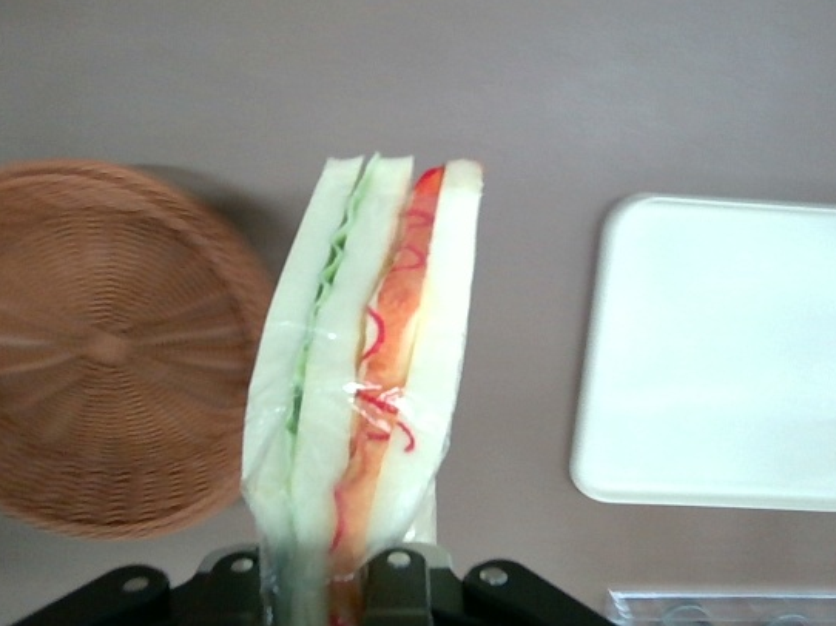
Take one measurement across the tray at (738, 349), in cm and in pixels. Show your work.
Actual size ≈ 26.4 cm
Opposite edges: (738, 507), (751, 203)
Size in pixels = sqrt((751 - 738)^2 + (507 - 203)^2) = 304 px
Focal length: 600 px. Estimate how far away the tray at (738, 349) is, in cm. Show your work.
Depth = focal length * actual size / size in pixels = 600 * 26.4 / 304 = 52.1 cm
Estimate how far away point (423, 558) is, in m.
0.114
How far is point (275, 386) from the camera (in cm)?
14.2
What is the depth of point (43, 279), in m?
0.464
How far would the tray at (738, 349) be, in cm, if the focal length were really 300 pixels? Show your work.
Depth = focal length * actual size / size in pixels = 300 * 26.4 / 304 = 26.1 cm
